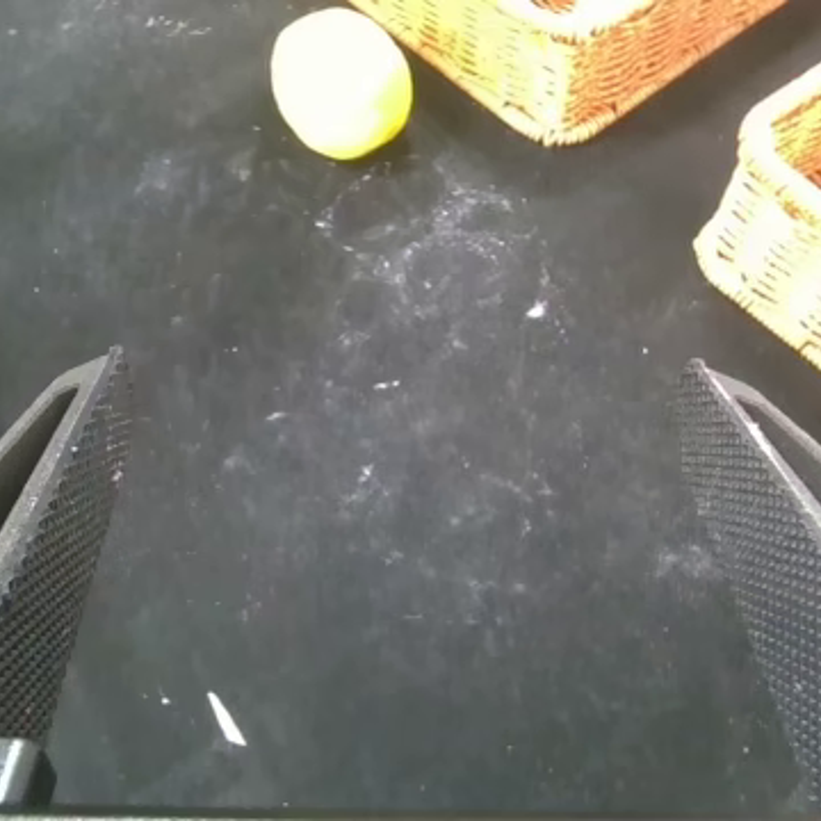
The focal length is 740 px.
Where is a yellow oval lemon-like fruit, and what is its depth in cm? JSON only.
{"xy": [338, 64], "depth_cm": 35.3}
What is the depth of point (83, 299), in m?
0.375
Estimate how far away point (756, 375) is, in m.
0.303
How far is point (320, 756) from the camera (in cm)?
26.3
